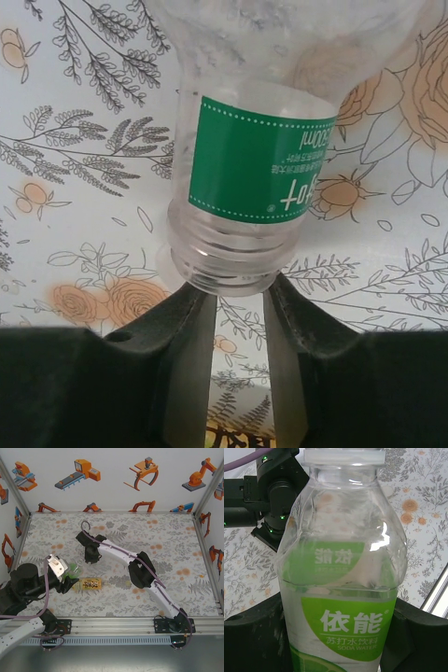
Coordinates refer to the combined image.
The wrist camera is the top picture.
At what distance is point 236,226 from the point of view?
0.094 metres

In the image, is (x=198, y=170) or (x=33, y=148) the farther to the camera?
(x=33, y=148)

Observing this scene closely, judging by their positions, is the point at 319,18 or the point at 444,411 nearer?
the point at 444,411

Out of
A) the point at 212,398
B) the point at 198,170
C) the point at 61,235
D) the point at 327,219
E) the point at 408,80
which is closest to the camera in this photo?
the point at 198,170

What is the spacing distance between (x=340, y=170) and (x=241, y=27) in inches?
2.35

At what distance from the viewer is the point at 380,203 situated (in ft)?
0.431

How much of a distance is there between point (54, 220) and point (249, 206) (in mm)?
127

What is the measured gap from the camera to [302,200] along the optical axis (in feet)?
0.312

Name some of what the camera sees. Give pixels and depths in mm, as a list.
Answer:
- dark-green-label bottle (256, 159): 83 mm
- floral table (28, 141): 163 mm

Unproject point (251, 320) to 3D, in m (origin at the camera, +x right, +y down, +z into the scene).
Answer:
(0.013, 0.047, 0.177)

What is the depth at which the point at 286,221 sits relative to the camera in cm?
9.6

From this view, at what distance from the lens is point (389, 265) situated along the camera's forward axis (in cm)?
14.2

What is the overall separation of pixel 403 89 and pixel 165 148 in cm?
8.7

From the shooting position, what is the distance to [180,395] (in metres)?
0.068

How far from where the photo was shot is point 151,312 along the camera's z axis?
0.094 m

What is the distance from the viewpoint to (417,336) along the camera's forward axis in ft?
0.110

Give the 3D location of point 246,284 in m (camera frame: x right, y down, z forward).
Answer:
(0.007, 0.018, 0.111)

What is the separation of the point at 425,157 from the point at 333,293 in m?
0.067
